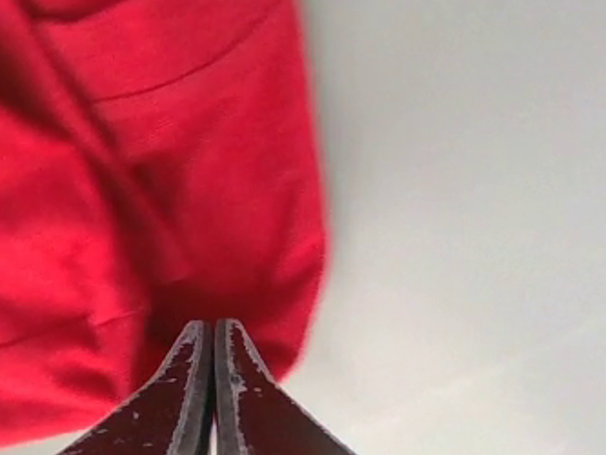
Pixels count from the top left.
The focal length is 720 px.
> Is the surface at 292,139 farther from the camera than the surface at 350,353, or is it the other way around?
The surface at 350,353.
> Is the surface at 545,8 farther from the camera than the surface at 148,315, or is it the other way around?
The surface at 148,315.
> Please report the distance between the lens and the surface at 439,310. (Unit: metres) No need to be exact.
Approximately 0.19 meters.
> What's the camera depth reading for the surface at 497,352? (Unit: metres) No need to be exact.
Approximately 0.19 meters.
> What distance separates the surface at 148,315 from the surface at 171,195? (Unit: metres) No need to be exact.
Approximately 0.03 meters.
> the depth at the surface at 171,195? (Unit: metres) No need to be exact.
Approximately 0.17 meters.
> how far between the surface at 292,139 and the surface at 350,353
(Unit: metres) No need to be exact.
Approximately 0.06 meters.
